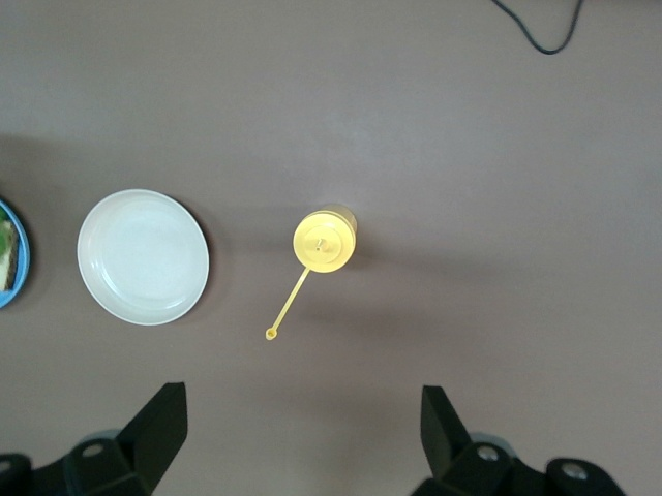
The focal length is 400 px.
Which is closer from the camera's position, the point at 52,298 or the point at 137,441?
the point at 137,441

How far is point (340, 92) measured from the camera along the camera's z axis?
538 millimetres

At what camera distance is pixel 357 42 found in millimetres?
527

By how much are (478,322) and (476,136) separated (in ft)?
0.84

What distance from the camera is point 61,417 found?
0.65 metres

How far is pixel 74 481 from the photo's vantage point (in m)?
0.10

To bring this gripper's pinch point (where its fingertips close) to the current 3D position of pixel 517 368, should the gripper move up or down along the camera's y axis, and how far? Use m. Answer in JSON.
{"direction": "down", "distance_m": 0.111}

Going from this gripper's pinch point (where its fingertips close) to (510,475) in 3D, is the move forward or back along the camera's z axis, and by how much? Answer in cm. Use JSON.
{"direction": "back", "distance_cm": 6.6}

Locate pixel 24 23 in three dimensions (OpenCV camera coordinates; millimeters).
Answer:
(-436, -320, 562)

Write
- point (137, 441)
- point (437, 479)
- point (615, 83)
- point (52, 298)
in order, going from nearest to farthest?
1. point (437, 479)
2. point (137, 441)
3. point (615, 83)
4. point (52, 298)

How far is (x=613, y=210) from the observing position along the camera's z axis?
53.0 centimetres

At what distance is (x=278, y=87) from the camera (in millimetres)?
545

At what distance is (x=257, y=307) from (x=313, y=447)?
23.9 centimetres

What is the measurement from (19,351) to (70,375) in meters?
0.09

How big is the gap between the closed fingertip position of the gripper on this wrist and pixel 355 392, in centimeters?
46.2

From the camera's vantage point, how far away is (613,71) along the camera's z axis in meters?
0.51

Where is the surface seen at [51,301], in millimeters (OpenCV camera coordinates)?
(-442, 81, 621)

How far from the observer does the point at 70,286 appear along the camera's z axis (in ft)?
2.01

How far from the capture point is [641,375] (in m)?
0.56

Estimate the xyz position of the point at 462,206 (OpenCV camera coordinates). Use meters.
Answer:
(0.176, -0.060, 0.546)

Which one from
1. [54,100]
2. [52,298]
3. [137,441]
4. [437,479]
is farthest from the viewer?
[52,298]

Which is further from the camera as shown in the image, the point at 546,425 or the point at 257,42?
the point at 546,425

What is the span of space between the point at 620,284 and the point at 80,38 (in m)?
0.82

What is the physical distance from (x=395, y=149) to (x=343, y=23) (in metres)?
0.18

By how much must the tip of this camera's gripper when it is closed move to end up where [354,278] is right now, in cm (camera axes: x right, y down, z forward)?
(4.0, -1.9, 40.9)

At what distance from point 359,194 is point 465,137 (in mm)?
161

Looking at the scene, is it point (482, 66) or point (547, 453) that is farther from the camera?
point (547, 453)
